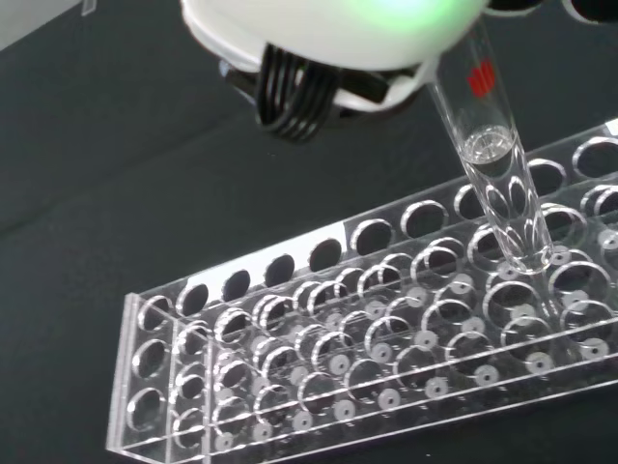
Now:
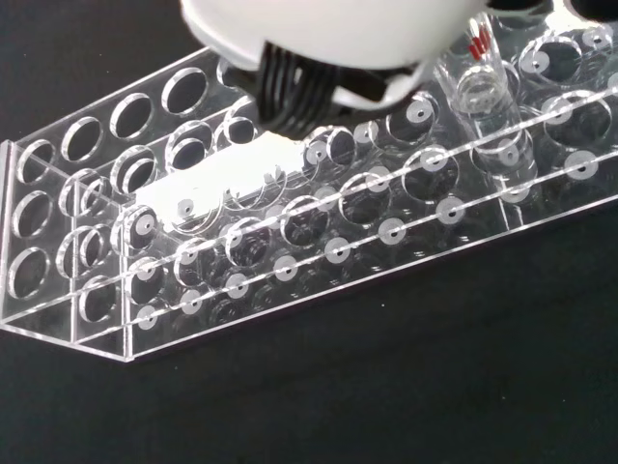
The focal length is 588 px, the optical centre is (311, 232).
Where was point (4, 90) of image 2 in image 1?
[108, 223]
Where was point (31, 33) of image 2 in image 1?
[133, 176]
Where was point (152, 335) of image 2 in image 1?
[225, 461]
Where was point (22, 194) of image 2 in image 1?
[142, 340]
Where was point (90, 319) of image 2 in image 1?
[183, 445]
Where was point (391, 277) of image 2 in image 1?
[436, 429]
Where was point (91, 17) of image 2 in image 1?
[186, 169]
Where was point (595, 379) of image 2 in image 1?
out of view
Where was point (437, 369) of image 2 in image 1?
out of view
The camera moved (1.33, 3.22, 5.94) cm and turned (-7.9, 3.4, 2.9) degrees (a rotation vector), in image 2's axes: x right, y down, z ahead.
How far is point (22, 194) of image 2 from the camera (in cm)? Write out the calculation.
Match in image 1: (142, 340)
Lens distortion: small
Without the rotation = (142, 340) rotated by (7.9, -3.4, -2.9) degrees = (110, 268)
Shift in x = 110 − 22 = 88 px
Pixels from centre = 110 − 311 = -201 px
Depth = (focal length × move right − pixels from centre × move ahead) / shift = (588 × 1.33 − (-201) × 5.94) / 88 = (782.04 − (-1193.94)) / 88 = 1975.98 / 88 = 22.5 cm
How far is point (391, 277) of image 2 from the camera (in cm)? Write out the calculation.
Match in image 1: (436, 429)
Lens distortion: small
Without the rotation = (436, 429) rotated by (7.9, -3.4, -2.9) degrees = (404, 335)
Shift in y = 335 − 277 = 58 px
Pixels from centre = 335 − 232 = 103 px
Depth = (focal length × move down − pixels from centre × move ahead) / shift = (588 × 3.22 − 103 × 5.94) / 58 = (1893.36 − 611.82) / 58 = 1281.54 / 58 = 22.1 cm
